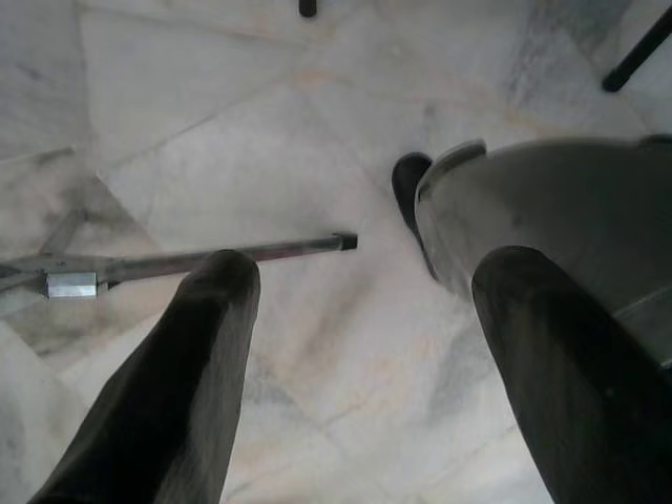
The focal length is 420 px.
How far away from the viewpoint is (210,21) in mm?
577

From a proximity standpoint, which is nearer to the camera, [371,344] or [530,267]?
[530,267]

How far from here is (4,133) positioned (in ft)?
2.08

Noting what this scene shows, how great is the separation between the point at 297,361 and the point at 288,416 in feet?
0.32

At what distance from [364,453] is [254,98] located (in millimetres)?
577

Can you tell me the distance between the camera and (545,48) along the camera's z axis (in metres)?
0.55

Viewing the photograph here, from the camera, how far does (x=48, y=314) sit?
2.245 feet

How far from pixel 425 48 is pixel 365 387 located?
50.4 centimetres

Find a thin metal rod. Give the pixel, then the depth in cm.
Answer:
(163, 265), 40.0 cm

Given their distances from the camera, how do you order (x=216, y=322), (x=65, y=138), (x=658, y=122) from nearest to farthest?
(x=216, y=322) → (x=658, y=122) → (x=65, y=138)

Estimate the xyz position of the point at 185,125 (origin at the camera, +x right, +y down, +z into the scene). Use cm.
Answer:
(-22.1, -18.5, 60.6)

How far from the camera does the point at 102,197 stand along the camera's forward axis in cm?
63.7

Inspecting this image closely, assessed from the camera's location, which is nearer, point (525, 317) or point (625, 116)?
point (525, 317)

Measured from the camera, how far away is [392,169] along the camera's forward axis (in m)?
0.59

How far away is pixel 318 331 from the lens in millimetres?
646

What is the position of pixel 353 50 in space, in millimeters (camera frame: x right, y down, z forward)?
(23, -277, 570)

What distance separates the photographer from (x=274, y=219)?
621 millimetres

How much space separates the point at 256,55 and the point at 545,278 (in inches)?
23.37
